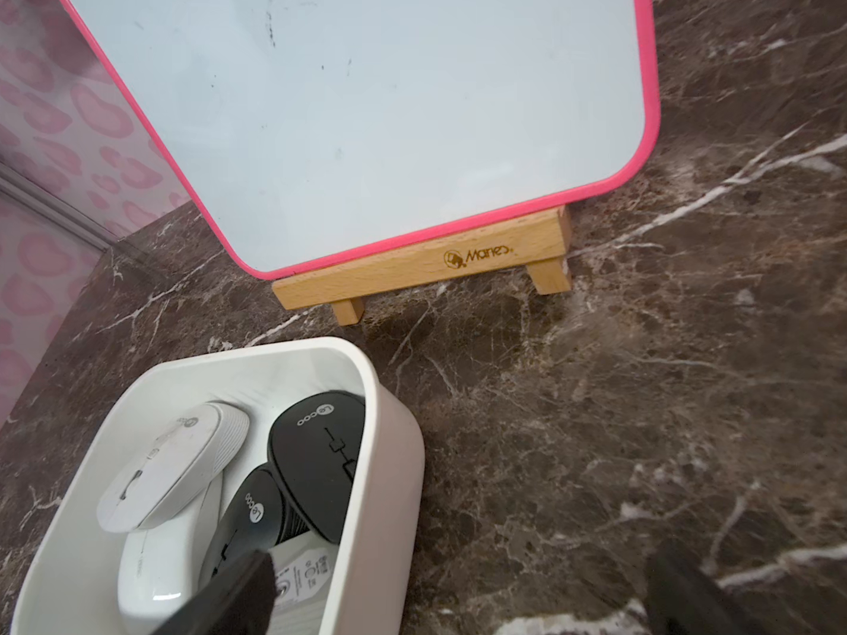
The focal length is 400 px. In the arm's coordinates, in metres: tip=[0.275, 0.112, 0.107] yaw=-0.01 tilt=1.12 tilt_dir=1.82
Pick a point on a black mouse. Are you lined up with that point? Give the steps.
Black mouse: pixel (316, 431)
Going straight down, the gripper lands at: (561, 599)
Offset right in the image ≈ -0.107 m
Offset up in the image ≈ 0.071 m
Image right, in the arm's axes = (cos(yaw), sin(yaw)) = (cos(-0.01), sin(-0.01)) = (1.000, -0.010)
Image up, in the arm's axes = (-sin(yaw), cos(yaw)) = (0.010, 1.000)
Move = offset right × image right + offset up × image up = -0.107 × (1.000, -0.010) + 0.071 × (0.010, 1.000) = (-0.106, 0.072) m
New position = tip + move = (0.275, 0.112) + (-0.106, 0.072) = (0.169, 0.184) m
Length of the move = √((-0.106)² + 0.072²) = 0.128 m
Lined up (within 0.02 m)? 0.128 ≥ 0.02, so no
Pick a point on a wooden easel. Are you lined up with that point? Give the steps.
Wooden easel: pixel (530, 241)
Going straight down, the gripper lands at: (561, 599)
Offset right in the image ≈ 0.020 m (as if seen from straight overhead; perspective puts the point's pixel left of the landing spot)
Offset up in the image ≈ 0.132 m
Image right, in the arm's axes = (cos(yaw), sin(yaw)) = (cos(-0.01), sin(-0.01)) = (1.000, -0.010)
Image up, in the arm's axes = (-sin(yaw), cos(yaw)) = (0.010, 1.000)
Move = offset right × image right + offset up × image up = 0.020 × (1.000, -0.010) + 0.132 × (0.010, 1.000) = (0.021, 0.132) m
New position = tip + move = (0.275, 0.112) + (0.021, 0.132) = (0.296, 0.244) m
Length of the move = √(0.021² + 0.132²) = 0.134 m
Lined up (within 0.02 m)? 0.134 ≥ 0.02, so no
